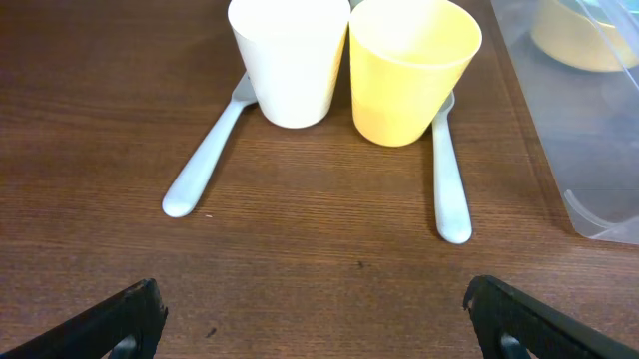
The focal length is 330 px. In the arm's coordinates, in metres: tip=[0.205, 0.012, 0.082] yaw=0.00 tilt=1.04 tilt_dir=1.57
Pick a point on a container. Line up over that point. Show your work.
Container: pixel (571, 38)
Spot straight below the gripper: (316, 340)
Offset right in the picture: about 0.210 m
Offset up in the picture: about 0.226 m
Picture right, in the arm's axes = (cos(yaw), sin(yaw)) = (cos(0.00), sin(0.00)) = (1.000, 0.000)
Picture up, in the arm's axes = (-sin(yaw), cos(yaw)) = (0.000, 1.000)
Move = offset right * picture right + offset up * picture up = 0.210 * (1.000, 0.000) + 0.226 * (0.000, 1.000) = (0.210, 0.226) m
Goal = tip + move = (0.205, 0.012) + (0.210, 0.226) = (0.415, 0.238) m
Distance to move = sqrt(0.210^2 + 0.226^2) = 0.309 m
Lined up to begin with (within 0.02 m)? 0.309 >= 0.02, so no
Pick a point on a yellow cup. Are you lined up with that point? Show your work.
Yellow cup: pixel (415, 36)
Spot straight below the gripper: (316, 340)
Offset right in the picture: about 0.066 m
Offset up in the picture: about 0.183 m
Picture right, in the arm's axes = (cos(yaw), sin(yaw)) = (cos(0.00), sin(0.00)) = (1.000, 0.000)
Picture up, in the arm's axes = (-sin(yaw), cos(yaw)) = (0.000, 1.000)
Move = offset right * picture right + offset up * picture up = 0.066 * (1.000, 0.000) + 0.183 * (0.000, 1.000) = (0.066, 0.183) m
Goal = tip + move = (0.205, 0.012) + (0.066, 0.183) = (0.271, 0.195) m
Distance to move = sqrt(0.066^2 + 0.183^2) = 0.195 m
Lined up (within 0.02 m)? 0.195 >= 0.02, so no
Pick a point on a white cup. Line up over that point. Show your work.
White cup: pixel (298, 69)
Spot straight below the gripper: (316, 340)
Offset right in the picture: about -0.014 m
Offset up in the picture: about 0.142 m
Picture right, in the arm's axes = (cos(yaw), sin(yaw)) = (cos(0.00), sin(0.00)) = (1.000, 0.000)
Picture up, in the arm's axes = (-sin(yaw), cos(yaw)) = (0.000, 1.000)
Move = offset right * picture right + offset up * picture up = -0.014 * (1.000, 0.000) + 0.142 * (0.000, 1.000) = (-0.014, 0.142) m
Goal = tip + move = (0.205, 0.012) + (-0.014, 0.142) = (0.191, 0.154) m
Distance to move = sqrt((-0.014)^2 + 0.142^2) = 0.143 m
Lined up to begin with (within 0.02 m)? 0.143 >= 0.02, so no
